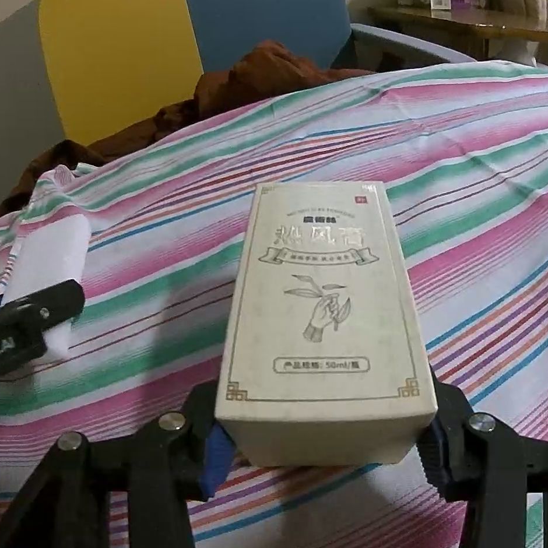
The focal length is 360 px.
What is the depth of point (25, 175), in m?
0.447
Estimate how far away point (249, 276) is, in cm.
10.2
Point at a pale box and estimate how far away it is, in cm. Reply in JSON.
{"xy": [325, 369], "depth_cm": 8.1}
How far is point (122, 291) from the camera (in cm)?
17.5
